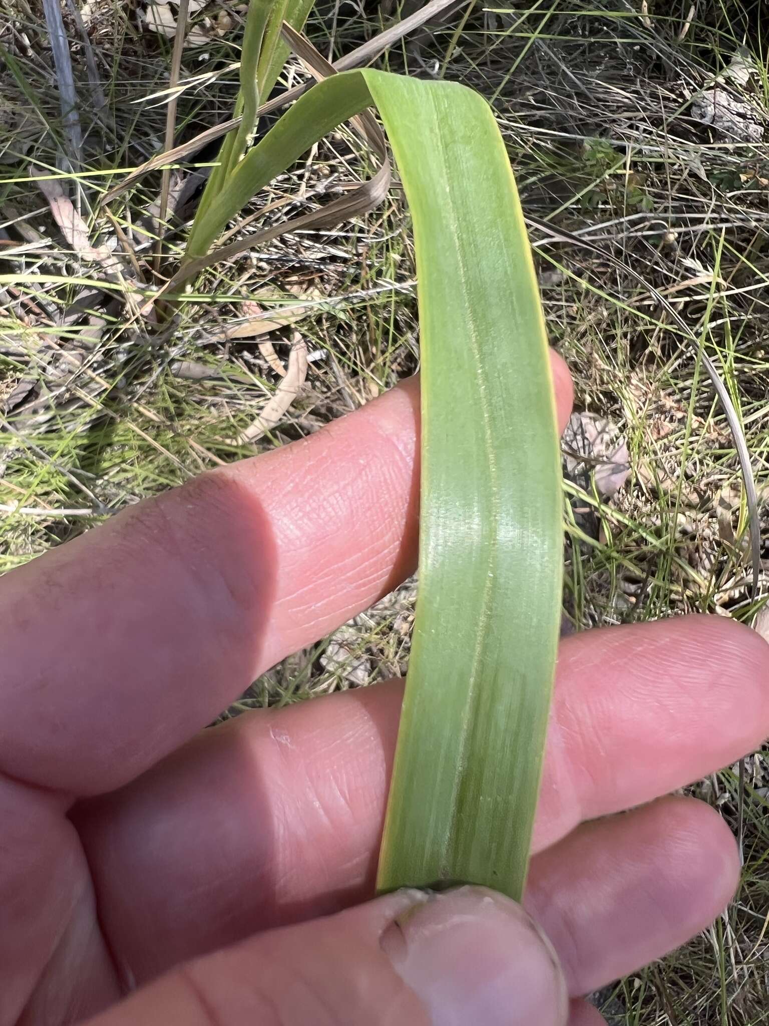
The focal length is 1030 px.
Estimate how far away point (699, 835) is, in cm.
14.4
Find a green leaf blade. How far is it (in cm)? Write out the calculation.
Pixel: (458, 482)
Edge pixels: (421, 82), (501, 888)
Apparent span = √((501 - 421)² + (888 - 82)²) = 810 px
True span ≈ 9.5 cm
Distance from the camera = focal length · true span / apparent span = 1030 · 9.5 / 810 = 12.1 cm
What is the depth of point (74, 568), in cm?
12.6
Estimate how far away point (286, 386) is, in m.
0.179
